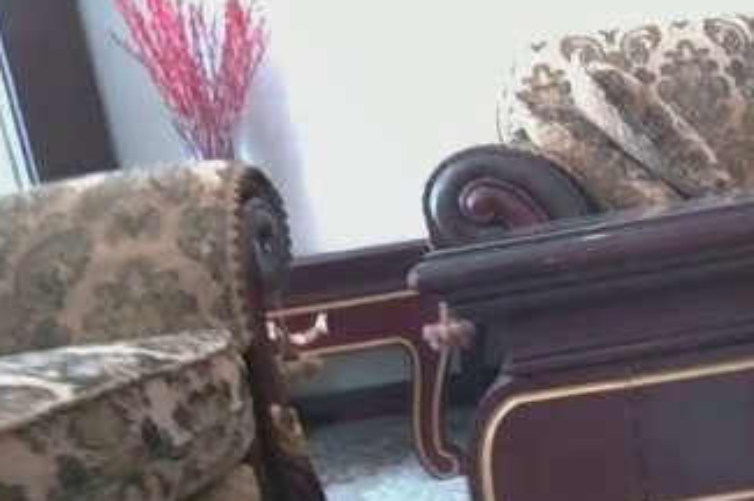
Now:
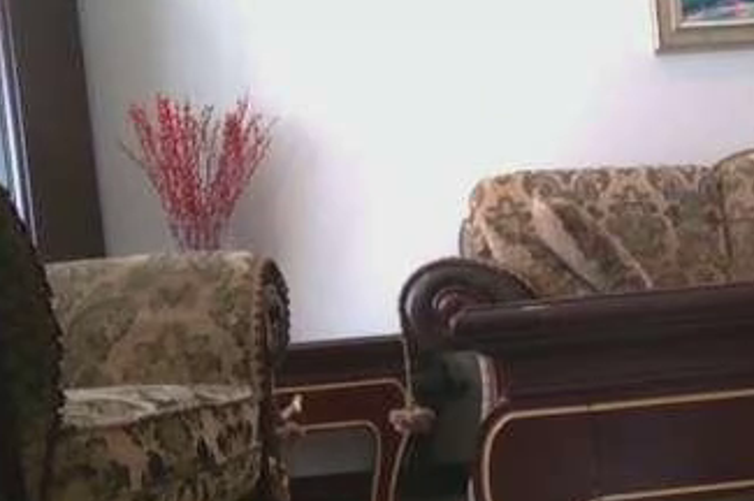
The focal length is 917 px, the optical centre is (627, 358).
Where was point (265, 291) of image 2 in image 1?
[246, 208]
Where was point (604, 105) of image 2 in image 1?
out of view
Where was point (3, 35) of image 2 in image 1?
out of view
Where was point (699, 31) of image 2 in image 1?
out of view
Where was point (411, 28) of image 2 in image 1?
out of view
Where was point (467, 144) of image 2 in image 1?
[496, 7]
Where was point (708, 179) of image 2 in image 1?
out of view
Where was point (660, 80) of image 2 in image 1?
out of view
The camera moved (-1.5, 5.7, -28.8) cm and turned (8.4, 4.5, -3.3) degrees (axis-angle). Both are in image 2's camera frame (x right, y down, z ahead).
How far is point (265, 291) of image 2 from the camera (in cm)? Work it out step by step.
Match in image 1: (246, 208)
Lens distortion: small
Without the rotation = (246, 208) rotated by (-8.4, -4.5, 3.3) degrees = (171, 317)
Shift in x = 171 - 265 = -94 px
Pixels from centre = 171 - 627 = -456 px
Depth = (focal length * move right - pixels from centre * move ahead) / shift = (917 * (-1.5) - (-456) * (-28.8)) / (-94) = (-1375.5 - 13132.8) / (-94) = -14508.3 / (-94) = 154.3 cm
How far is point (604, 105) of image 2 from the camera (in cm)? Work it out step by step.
Match in image 1: out of view, so can't triangulate
Depth by eye: about 294.0 cm
